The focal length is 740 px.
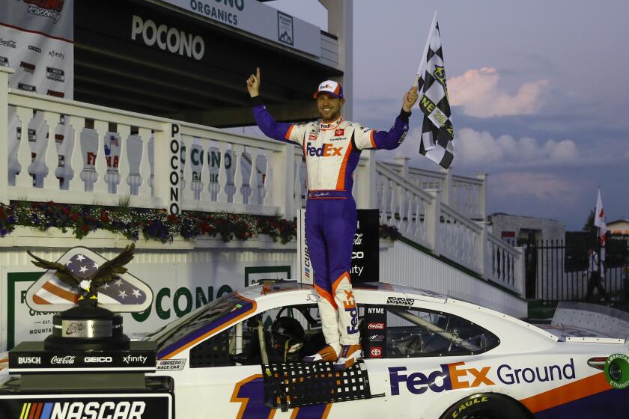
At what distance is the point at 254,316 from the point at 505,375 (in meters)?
1.72

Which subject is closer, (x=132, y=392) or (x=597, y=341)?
(x=132, y=392)

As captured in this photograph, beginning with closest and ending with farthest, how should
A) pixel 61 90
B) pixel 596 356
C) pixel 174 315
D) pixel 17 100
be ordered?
pixel 596 356
pixel 17 100
pixel 174 315
pixel 61 90

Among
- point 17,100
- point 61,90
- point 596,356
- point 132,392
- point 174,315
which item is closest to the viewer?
point 132,392

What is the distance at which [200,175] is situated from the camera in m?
9.23

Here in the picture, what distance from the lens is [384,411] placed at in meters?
4.79

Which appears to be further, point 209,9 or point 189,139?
point 209,9

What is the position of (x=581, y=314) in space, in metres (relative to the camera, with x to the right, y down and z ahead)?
(2.13, 0.84, 5.93)

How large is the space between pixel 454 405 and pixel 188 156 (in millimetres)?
5099

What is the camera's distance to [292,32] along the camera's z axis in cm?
1714

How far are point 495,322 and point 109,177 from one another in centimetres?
478

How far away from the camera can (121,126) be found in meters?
8.20

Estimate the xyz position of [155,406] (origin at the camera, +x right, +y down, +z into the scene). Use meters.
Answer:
(-0.92, 1.15, 4.31)

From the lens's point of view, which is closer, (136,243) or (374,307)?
(374,307)

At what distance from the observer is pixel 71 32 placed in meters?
11.4

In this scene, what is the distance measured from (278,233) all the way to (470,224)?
24.2 ft

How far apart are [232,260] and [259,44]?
330 inches

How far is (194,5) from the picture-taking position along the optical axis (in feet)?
46.4

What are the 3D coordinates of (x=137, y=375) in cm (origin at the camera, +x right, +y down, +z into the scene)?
(-103, 97, 431)

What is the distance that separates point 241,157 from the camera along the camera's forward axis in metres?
9.71

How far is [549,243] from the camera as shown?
2942 centimetres

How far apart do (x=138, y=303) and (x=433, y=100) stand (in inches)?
208

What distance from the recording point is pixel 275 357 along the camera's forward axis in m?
4.99
